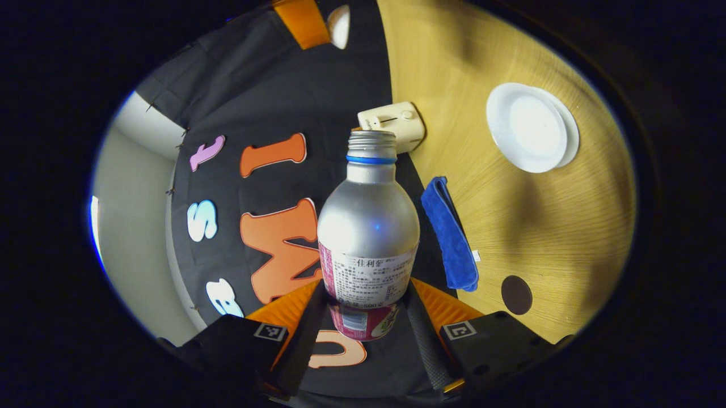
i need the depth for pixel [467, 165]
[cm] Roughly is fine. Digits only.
30
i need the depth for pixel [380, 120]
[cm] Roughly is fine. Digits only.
39
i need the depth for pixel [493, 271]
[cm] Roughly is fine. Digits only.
26
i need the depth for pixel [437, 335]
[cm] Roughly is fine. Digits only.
6
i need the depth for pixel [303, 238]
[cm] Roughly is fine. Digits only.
53
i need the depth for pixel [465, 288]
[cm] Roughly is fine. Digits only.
37
